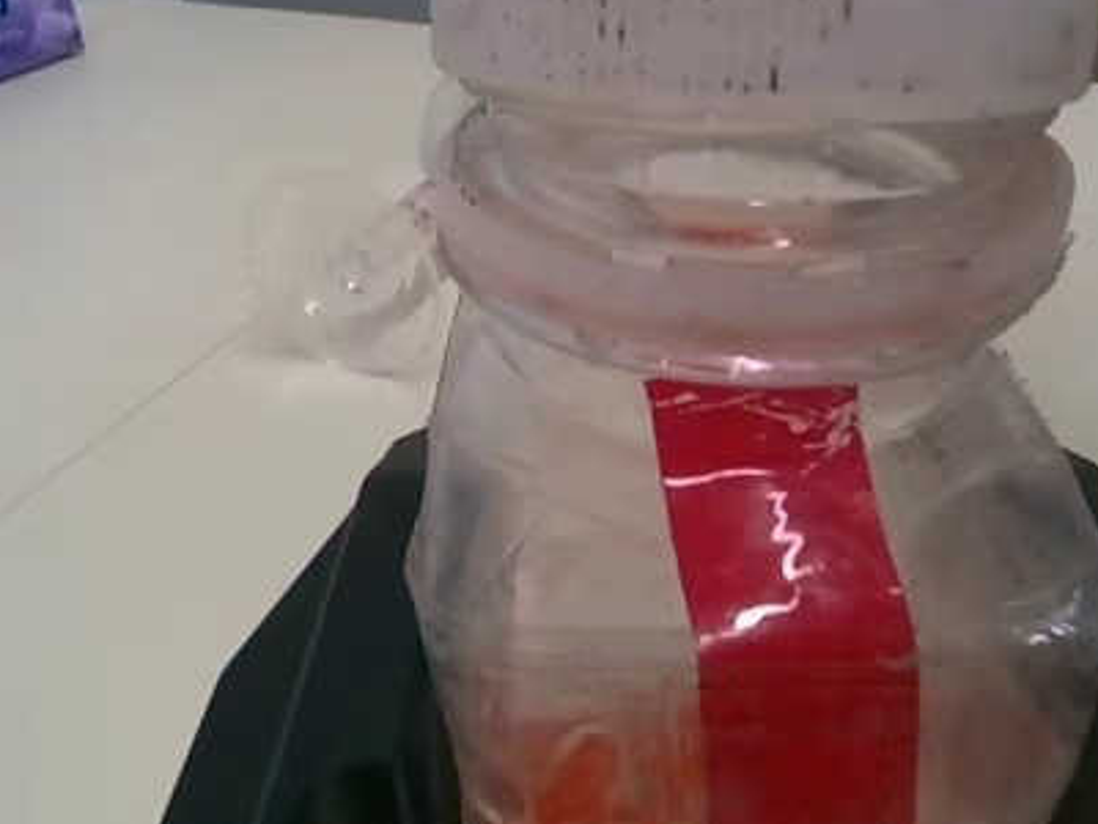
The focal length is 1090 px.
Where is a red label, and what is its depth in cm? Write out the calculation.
Location: (797, 605)
Endpoints: (701, 697), (914, 673)
Size in pixels = sqrt((914 - 701)^2 + (697 - 673)^2) = 214 px
True size ≈ 1.1 cm
Distance from the camera = focal length * true size / size in pixels = 1090 * 1.1 / 214 = 5.6 cm
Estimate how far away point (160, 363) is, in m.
0.34
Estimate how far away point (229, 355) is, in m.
0.34
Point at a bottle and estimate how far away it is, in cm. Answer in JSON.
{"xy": [671, 380], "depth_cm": 6.4}
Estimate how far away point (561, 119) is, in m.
0.06
